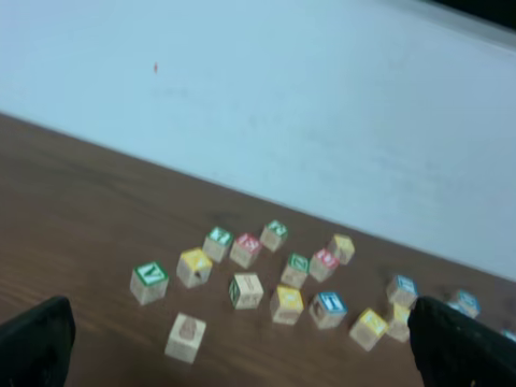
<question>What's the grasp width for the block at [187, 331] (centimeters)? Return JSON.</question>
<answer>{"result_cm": 3.1}</answer>
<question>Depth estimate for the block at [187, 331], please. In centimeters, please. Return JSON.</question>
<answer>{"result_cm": 34.2}</answer>
